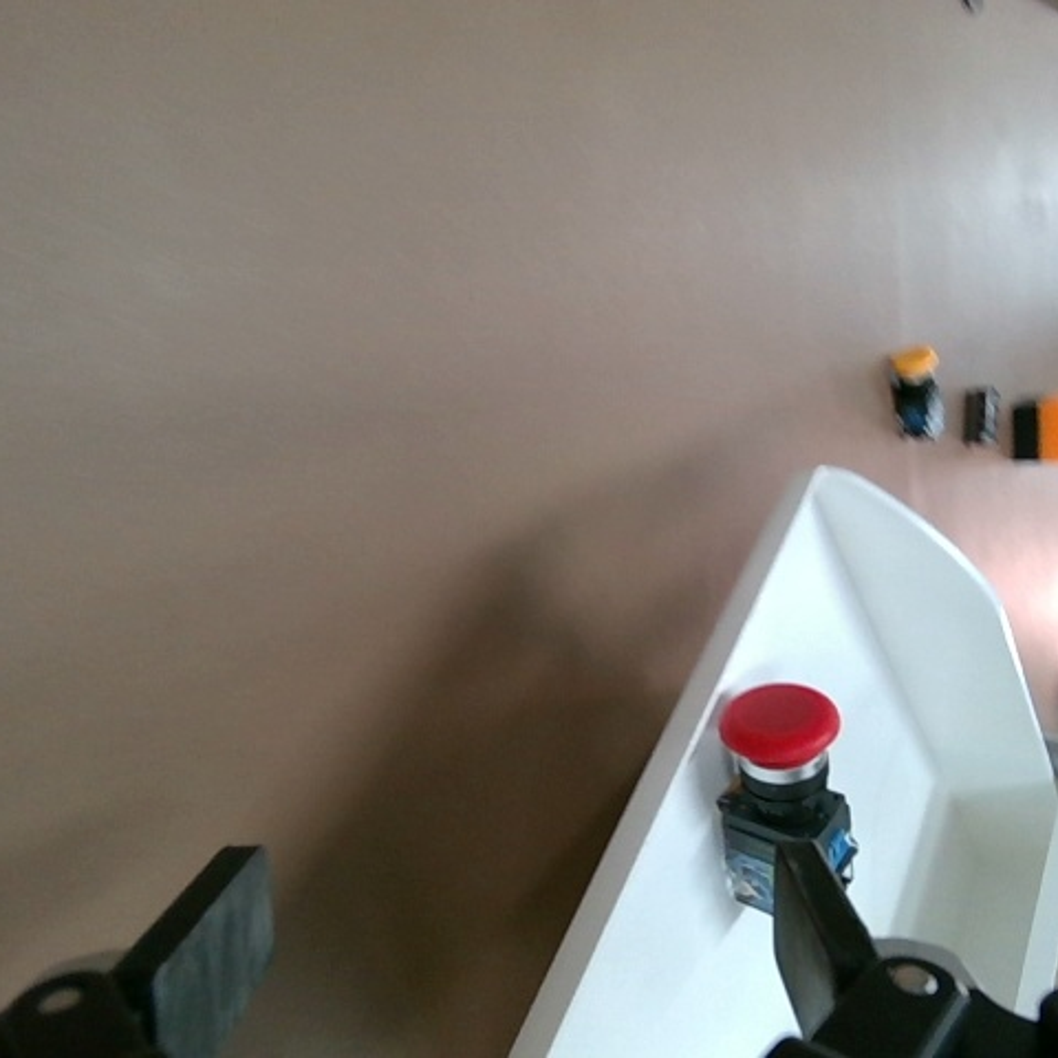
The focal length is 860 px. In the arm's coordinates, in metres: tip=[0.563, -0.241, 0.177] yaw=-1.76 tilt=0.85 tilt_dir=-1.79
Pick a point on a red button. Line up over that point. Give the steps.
Red button: at (776, 726)
Spot straight below the gripper: (143, 693)
Offset right in the image ≈ 0.146 m
Offset up in the image ≈ -0.018 m
Image right, in the arm's axes = (cos(yaw), sin(yaw)) = (cos(-1.76), sin(-1.76)) = (-0.188, -0.982)
Image up, in the arm's axes = (-sin(yaw), cos(yaw)) = (0.982, -0.188)
Move = offset right × image right + offset up × image up = 0.146 × (-0.188, -0.982) + (-0.018) × (0.982, -0.188) = (-0.045, -0.140) m
New position = tip + move = (0.563, -0.241) + (-0.045, -0.140) = (0.518, -0.381) m
Distance to move = √((-0.045)² + (-0.140)²) = 0.147 m
Already lined up (within 0.02 m)? 0.147 ≥ 0.02, so no
